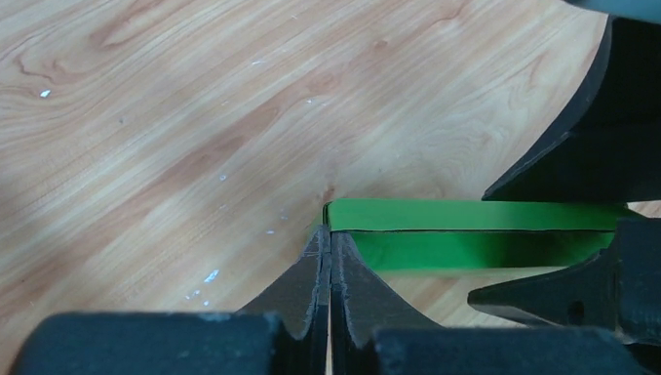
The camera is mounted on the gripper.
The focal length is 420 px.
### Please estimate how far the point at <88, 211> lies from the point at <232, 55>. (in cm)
Around 12.0 cm, point to point.

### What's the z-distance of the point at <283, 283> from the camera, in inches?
Roughly 3.7 in.

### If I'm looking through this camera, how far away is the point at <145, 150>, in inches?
Roughly 9.1 in.

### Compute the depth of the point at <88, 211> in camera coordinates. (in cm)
21.9 cm.

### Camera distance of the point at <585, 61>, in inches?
About 11.7 in.

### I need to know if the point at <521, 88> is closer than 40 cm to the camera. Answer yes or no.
Yes

